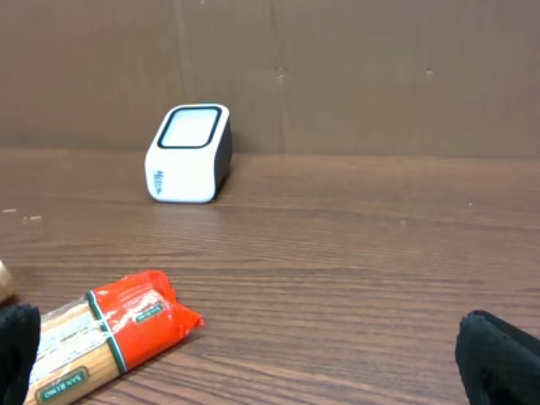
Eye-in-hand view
To grasp the white barcode scanner, the gripper must open about 106 mm.
Looking at the white barcode scanner and the spaghetti bag, the camera sits closer to the spaghetti bag.
